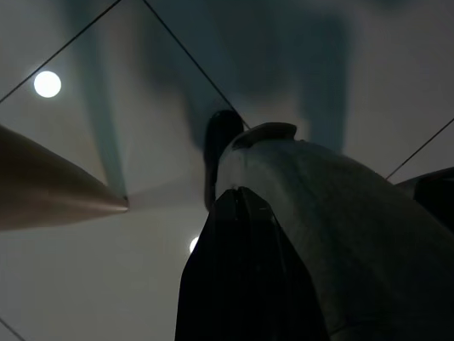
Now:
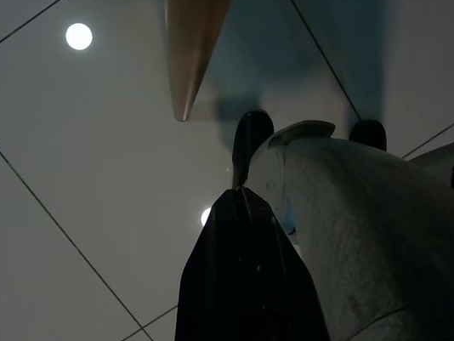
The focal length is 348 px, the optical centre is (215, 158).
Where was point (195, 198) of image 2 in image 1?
[152, 301]
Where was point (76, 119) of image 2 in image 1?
[27, 241]
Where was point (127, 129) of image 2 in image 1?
[77, 245]
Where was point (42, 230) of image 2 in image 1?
out of view
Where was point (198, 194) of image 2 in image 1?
[155, 297]
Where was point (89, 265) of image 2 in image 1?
out of view
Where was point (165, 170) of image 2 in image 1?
[120, 279]
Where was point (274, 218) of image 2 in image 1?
on the gripper
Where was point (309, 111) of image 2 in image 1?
hidden
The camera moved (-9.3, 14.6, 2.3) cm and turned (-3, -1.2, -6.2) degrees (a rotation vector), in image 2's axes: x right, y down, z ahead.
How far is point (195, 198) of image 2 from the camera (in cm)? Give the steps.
In image 1: (152, 301)
Lens distortion: small
Without the rotation = (152, 301) rotated by (3, 1.2, 6.2) degrees = (147, 273)
Parallax in y = 273 - 198 = 75 px
Pixels from centre = 273 - 158 = 115 px
Depth = (focal length * move down - pixels from centre * move ahead) / parallax = (348 * 14.6 - 115 * 2.3) / 75 = (5080.8 - 264.5) / 75 = 4816.3 / 75 = 64.2 cm
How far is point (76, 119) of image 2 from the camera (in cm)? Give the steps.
In image 1: (27, 241)
Lens distortion: small
Without the rotation = (27, 241) rotated by (3, 1.2, 6.2) degrees = (31, 201)
Parallax in y = 201 - 119 = 82 px
Pixels from centre = 201 - 158 = 43 px
Depth = (focal length * move down - pixels from centre * move ahead) / parallax = (348 * 14.6 - 43 * 2.3) / 82 = (5080.8 - 98.9) / 82 = 4981.9 / 82 = 60.8 cm
